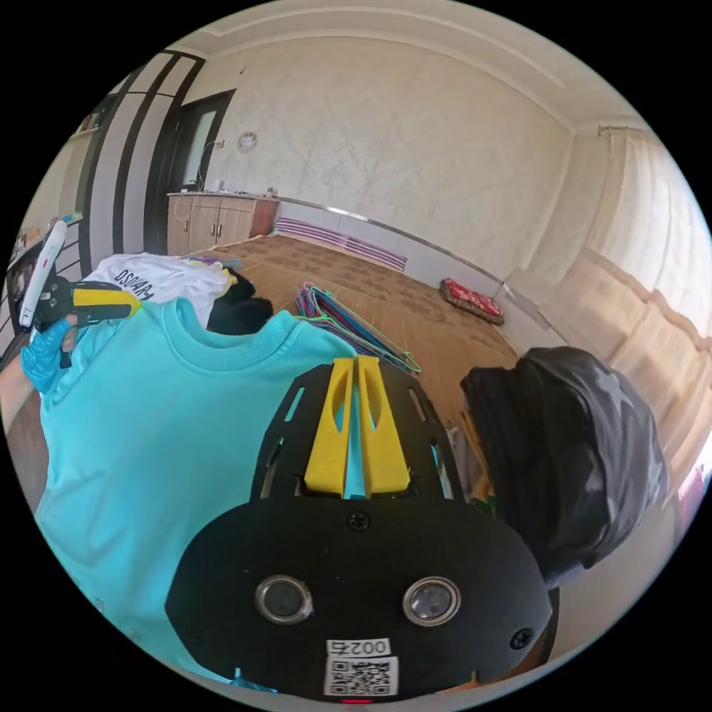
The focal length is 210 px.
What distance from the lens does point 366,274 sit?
1.57 meters

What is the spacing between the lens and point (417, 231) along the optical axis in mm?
1823

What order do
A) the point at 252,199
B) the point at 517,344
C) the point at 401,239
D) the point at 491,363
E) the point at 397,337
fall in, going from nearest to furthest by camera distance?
the point at 397,337 < the point at 491,363 < the point at 252,199 < the point at 517,344 < the point at 401,239

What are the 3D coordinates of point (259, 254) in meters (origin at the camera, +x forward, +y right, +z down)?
(1.232, -0.680, -0.731)

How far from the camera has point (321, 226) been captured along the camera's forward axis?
6.155ft

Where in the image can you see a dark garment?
[571,445]

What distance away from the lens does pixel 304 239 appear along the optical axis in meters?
1.93

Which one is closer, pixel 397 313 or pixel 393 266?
pixel 397 313

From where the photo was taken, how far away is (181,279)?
42.3 centimetres

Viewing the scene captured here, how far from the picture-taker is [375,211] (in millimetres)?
1753

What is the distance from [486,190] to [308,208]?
1.86 meters

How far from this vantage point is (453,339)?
1093mm

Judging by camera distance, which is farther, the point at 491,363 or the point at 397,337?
the point at 491,363

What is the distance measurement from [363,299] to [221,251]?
102.3 centimetres

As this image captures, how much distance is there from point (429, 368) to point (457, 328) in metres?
0.69

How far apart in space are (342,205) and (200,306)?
1.93m

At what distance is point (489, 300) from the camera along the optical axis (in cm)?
196.2

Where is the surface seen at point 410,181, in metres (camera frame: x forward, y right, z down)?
(1.539, 0.508, -1.737)
